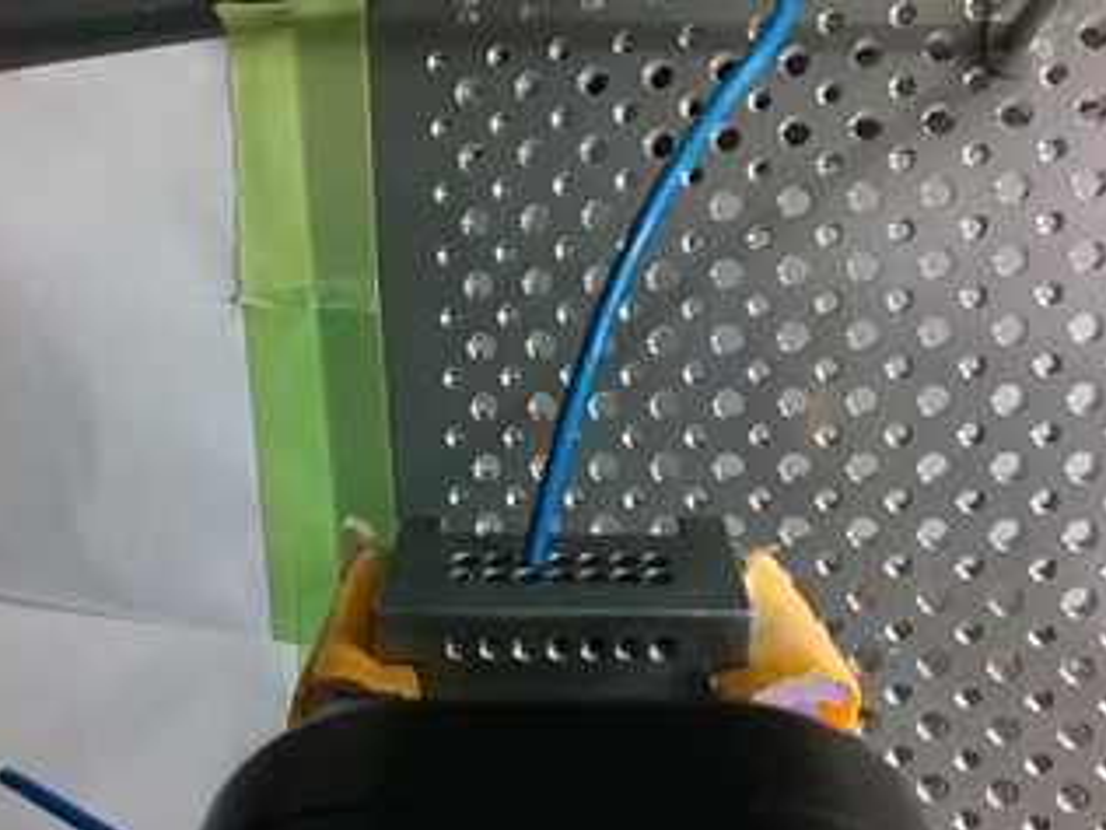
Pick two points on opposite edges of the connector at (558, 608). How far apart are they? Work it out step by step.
Actual span ≈ 4.3 cm
Opposite edges: (376, 606), (747, 611)
Apparent span = sqrt((747 - 376)^2 + (611 - 606)^2) = 371 px
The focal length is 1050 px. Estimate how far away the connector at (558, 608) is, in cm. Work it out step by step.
Depth = focal length * actual span / apparent span = 1050 * 4.3 / 371 = 12.2 cm
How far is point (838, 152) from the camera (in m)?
0.310
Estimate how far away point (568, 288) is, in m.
0.335
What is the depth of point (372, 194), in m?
0.347
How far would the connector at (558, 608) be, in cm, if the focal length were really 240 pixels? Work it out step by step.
Depth = focal length * actual span / apparent span = 240 * 4.3 / 371 = 2.8 cm
